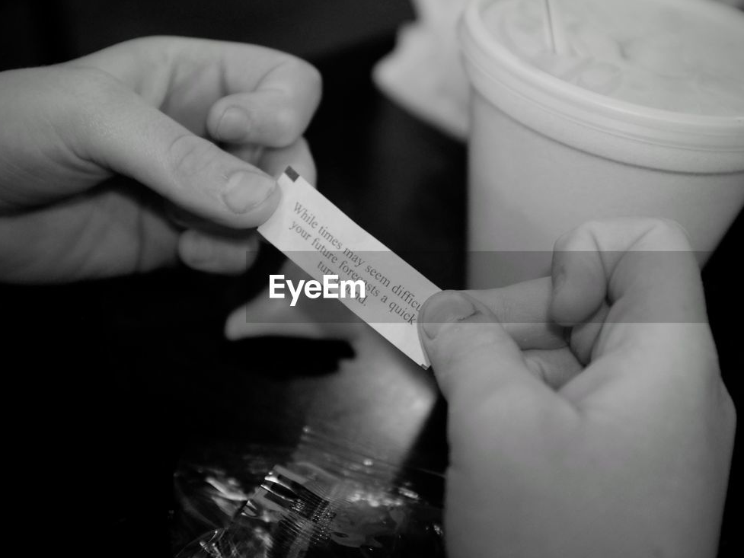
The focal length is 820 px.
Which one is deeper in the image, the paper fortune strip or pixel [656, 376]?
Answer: the paper fortune strip
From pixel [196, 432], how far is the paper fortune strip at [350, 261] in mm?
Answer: approximately 70 mm
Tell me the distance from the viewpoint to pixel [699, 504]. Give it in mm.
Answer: approximately 176 mm
